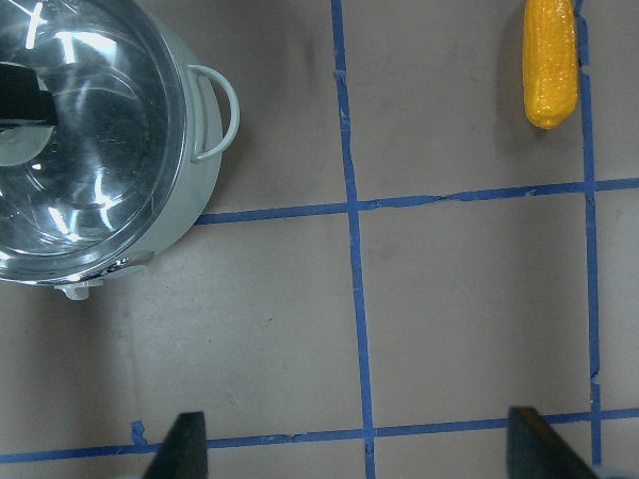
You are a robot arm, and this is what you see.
I'd like the distance from the camera to the spot at (345, 283). Answer in centimeters.
Answer:
50.9
I'd like the distance from the camera to the spot at (87, 27). Answer in centimeters.
Answer:
37.3
I'd like the distance from the camera to the spot at (317, 152). Answer in centimeters.
Answer:
49.8
I'd like the distance from the camera to the spot at (83, 364). Answer in centimeters.
Answer:
52.2
I'd like the distance from the camera to the spot at (400, 69). Answer in centimeters.
Answer:
48.9
I'd like the distance from the camera to the spot at (215, 127). Answer in centimeters.
Answer:
41.2
What's the distance from my viewpoint to the spot at (258, 238)? Answer in centimeters.
Answer:
50.7
